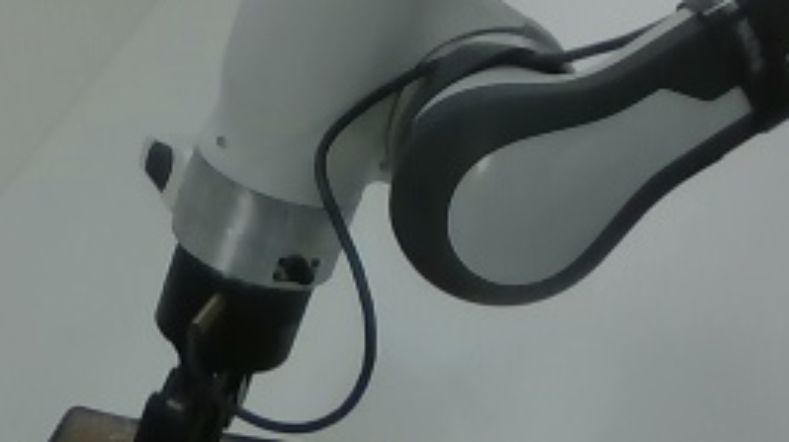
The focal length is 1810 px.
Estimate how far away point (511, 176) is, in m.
0.76
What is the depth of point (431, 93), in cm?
81.7
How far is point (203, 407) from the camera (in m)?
0.93
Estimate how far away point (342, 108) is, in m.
0.84
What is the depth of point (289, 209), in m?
0.86
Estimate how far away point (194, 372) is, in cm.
92.0
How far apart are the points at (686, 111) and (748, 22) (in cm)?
4.3
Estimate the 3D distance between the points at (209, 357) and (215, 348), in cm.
0.6
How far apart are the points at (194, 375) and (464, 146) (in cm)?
21.1
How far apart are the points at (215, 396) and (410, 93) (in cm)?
19.3
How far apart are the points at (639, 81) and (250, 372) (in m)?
0.25
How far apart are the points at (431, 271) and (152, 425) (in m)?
0.17
